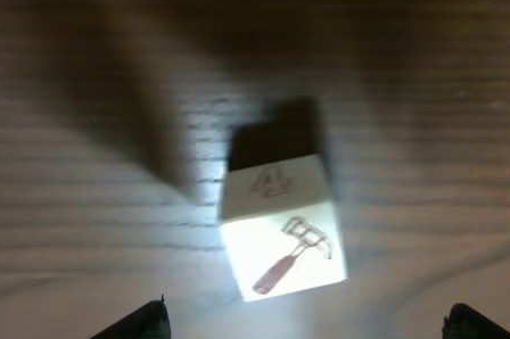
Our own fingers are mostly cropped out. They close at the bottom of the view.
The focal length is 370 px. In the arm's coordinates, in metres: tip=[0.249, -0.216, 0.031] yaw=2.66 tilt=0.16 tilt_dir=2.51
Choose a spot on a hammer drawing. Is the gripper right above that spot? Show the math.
Hammer drawing: pixel (276, 273)
Going straight down, the gripper lands at: (298, 291)
Offset right in the image ≈ -0.006 m
Offset up in the image ≈ 0.007 m
Image right, in the arm's axes = (cos(yaw), sin(yaw)) = (cos(2.66), sin(2.66)) = (-0.886, 0.463)
Image up, in the arm's axes = (-sin(yaw), cos(yaw)) = (-0.463, -0.886)
Move = offset right * image right + offset up * image up = -0.006 * (-0.886, 0.463) + 0.007 * (-0.463, -0.886) = (0.002, -0.009) m
Goal = tip + move = (0.249, -0.216) + (0.002, -0.009) = (0.251, -0.225) m
Distance to move = sqrt(0.002^2 + (-0.009)^2) = 0.009 m
Lined up (within 0.02 m)? 0.009 < 0.02, so yes
